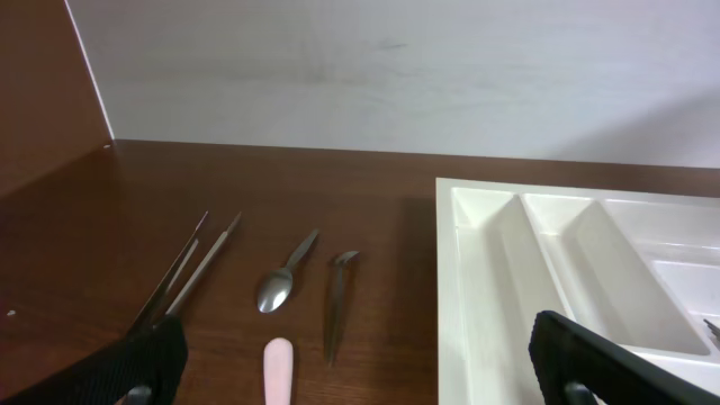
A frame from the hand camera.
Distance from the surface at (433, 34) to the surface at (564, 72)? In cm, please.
19.7 cm
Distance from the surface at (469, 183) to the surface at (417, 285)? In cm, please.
14.5 cm
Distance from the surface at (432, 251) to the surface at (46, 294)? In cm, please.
37.9 cm
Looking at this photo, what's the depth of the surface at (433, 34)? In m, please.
0.519 m
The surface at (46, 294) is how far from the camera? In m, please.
0.341 m
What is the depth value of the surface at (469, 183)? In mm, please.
426 mm
